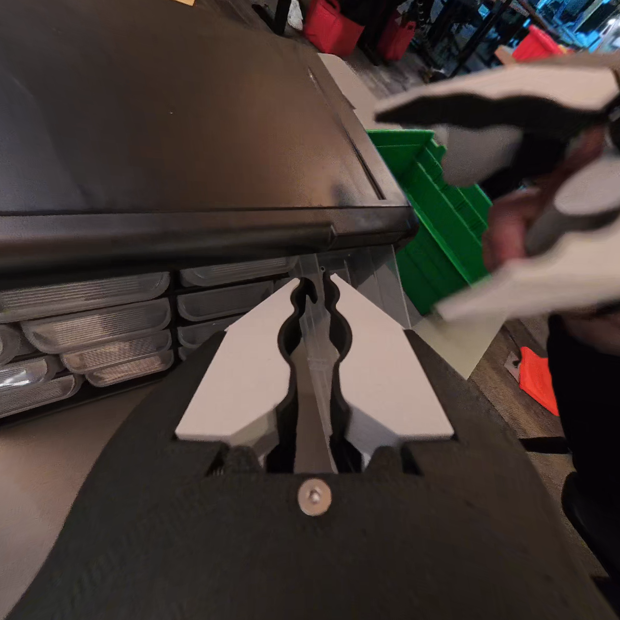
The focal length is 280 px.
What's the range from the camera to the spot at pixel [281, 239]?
approximately 4.5 inches

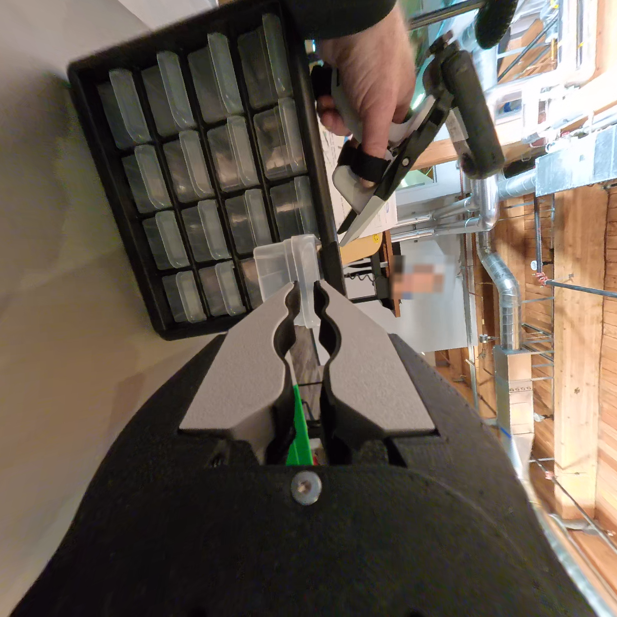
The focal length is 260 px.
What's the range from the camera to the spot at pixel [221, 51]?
approximately 8.4 inches

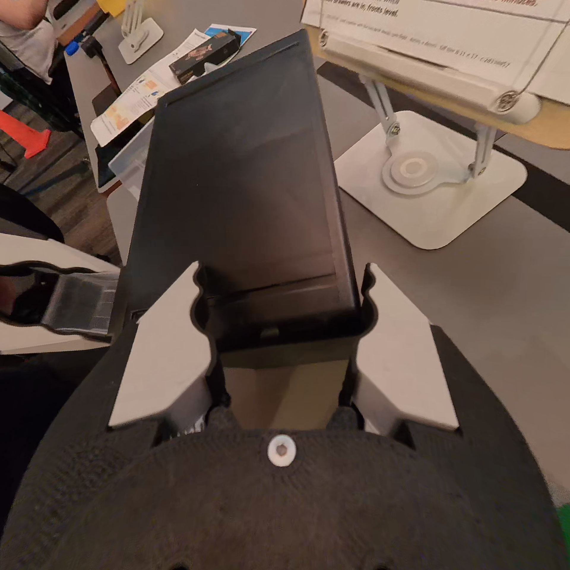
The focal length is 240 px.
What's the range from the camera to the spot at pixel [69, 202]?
approximately 81.5 inches

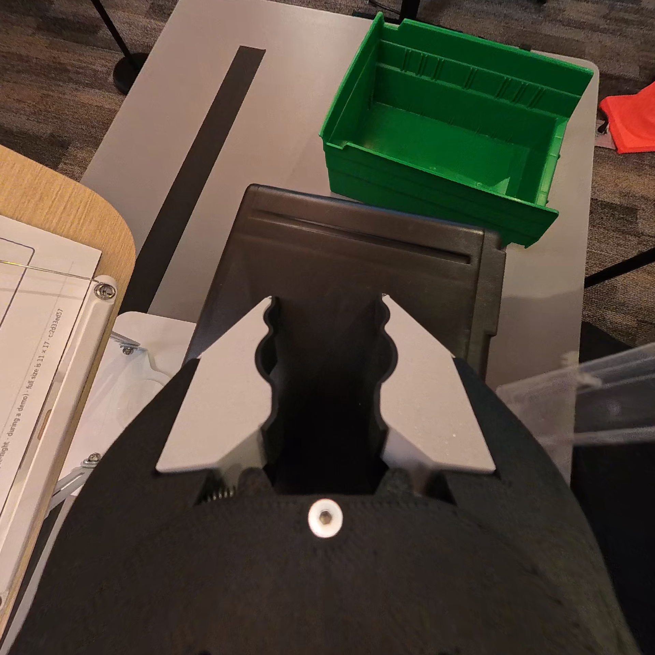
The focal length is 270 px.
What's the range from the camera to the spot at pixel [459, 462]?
approximately 2.4 inches

